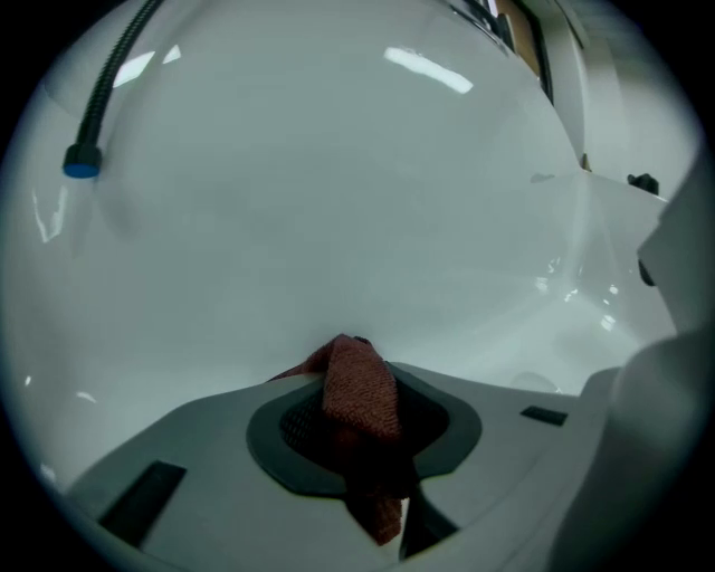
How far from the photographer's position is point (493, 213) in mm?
109

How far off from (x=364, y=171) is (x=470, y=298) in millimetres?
120

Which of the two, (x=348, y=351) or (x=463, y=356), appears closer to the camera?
(x=348, y=351)

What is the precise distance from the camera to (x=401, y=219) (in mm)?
98

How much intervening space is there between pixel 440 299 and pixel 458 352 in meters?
0.06

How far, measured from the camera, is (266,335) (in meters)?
0.10

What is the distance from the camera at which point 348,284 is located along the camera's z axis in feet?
0.33

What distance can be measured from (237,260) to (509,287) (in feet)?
0.71

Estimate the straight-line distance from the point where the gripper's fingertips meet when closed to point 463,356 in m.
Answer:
0.08

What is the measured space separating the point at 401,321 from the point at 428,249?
0.05 m

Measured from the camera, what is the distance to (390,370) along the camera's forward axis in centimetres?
9.0

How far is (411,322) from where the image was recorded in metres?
0.11

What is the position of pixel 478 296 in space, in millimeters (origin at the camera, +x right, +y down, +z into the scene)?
(98, 10, 122)

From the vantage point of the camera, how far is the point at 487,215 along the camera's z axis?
0.354ft

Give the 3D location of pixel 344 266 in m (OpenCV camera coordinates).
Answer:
(-0.009, -0.011, 0.098)

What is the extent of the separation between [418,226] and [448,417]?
0.327ft

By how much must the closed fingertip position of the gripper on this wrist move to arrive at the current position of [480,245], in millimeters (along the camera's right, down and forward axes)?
(85, -84, 2)

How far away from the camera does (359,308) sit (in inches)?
4.11

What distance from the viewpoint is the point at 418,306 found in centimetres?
11.1

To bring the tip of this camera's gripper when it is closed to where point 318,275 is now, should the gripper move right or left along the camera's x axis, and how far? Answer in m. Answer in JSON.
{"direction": "left", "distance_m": 0.032}

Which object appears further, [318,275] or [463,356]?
[463,356]

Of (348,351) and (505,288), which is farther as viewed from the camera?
(505,288)

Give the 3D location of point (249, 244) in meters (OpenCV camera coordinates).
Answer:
(-0.063, -0.023, 0.085)

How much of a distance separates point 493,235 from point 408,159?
89 millimetres
